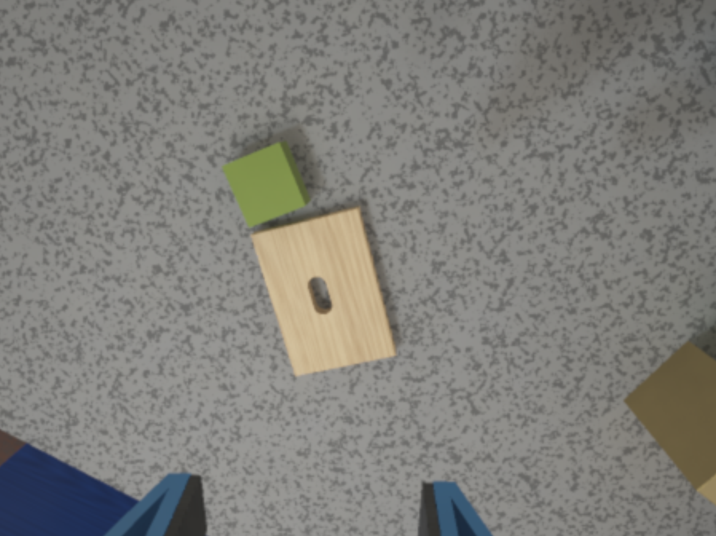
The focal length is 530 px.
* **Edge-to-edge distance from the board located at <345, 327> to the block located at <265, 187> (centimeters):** 0.4
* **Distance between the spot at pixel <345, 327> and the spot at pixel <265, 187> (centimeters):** 7.9
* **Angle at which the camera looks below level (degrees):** 74
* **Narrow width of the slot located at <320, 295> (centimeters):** 1.0
